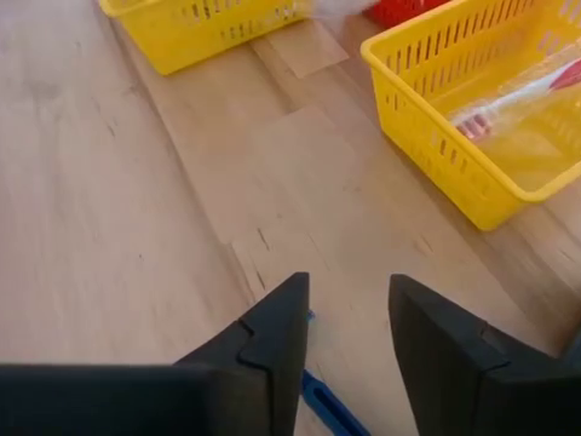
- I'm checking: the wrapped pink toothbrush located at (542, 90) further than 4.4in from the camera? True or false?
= True
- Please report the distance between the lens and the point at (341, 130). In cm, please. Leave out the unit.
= 24.1
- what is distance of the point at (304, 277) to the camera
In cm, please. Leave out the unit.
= 10.1
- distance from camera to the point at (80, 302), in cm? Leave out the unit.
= 20.1
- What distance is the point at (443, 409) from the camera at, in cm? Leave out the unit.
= 6.9
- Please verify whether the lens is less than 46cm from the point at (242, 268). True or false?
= True
